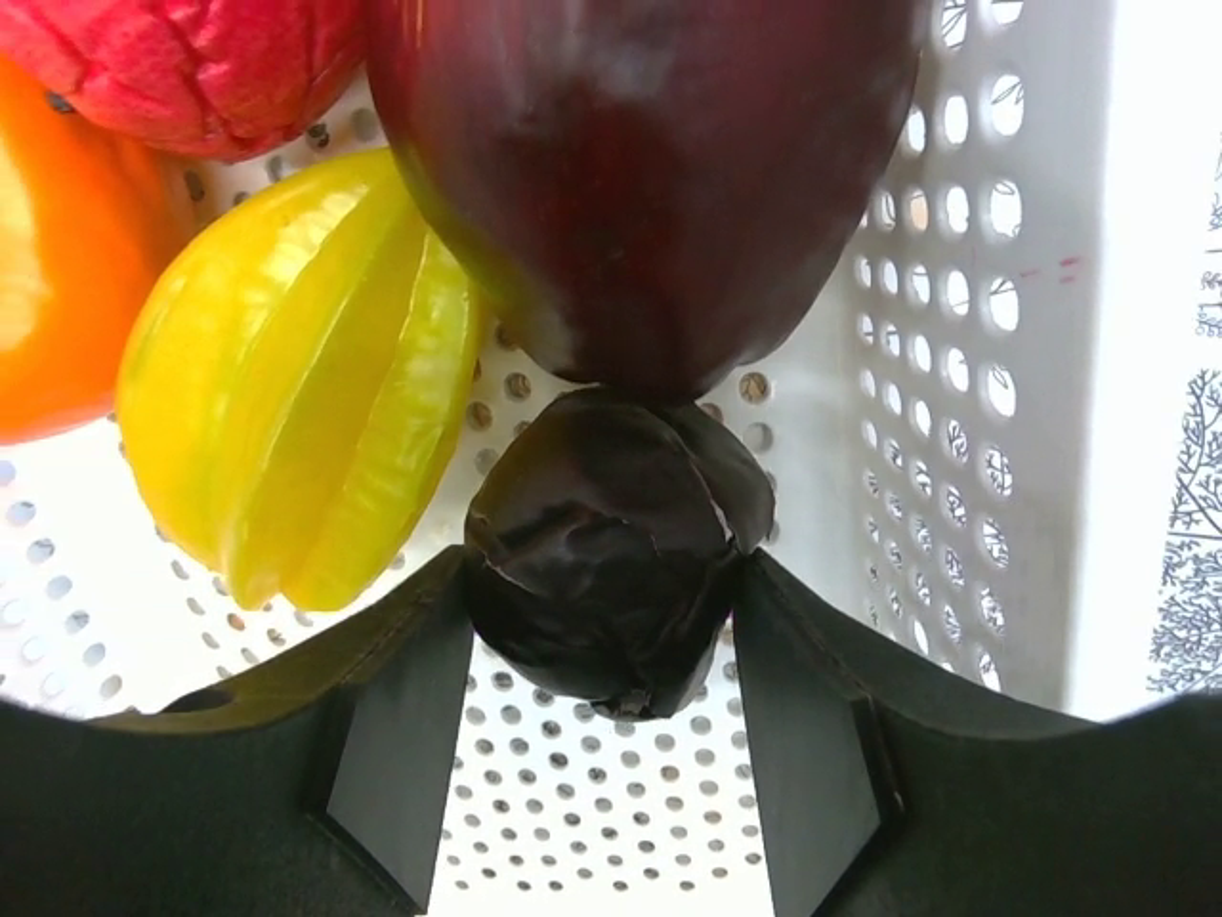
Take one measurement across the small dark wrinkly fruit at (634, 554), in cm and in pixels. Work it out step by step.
True span ≈ 4.6 cm
Edges: (481, 489), (729, 595)
Span in pixels = √((729 - 481)² + (595 - 489)²) = 270 px
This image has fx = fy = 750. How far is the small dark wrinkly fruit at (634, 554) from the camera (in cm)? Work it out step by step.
Distance = focal length × true span / span in pixels = 750 × 4.6 / 270 = 12.8 cm
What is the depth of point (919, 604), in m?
0.143
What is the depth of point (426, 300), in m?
0.128
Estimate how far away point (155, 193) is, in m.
0.132
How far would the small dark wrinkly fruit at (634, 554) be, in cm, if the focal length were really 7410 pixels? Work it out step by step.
Distance = focal length × true span / span in pixels = 7410 × 4.6 / 270 = 126.2 cm
